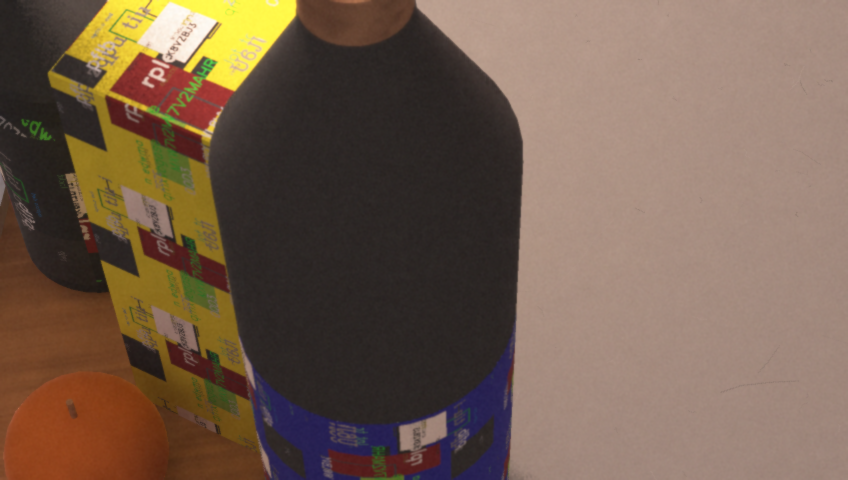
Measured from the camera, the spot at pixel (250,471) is 28.5 inches away.
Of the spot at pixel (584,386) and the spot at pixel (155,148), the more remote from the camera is the spot at pixel (584,386).
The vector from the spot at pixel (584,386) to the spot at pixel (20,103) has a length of 9.7 inches.
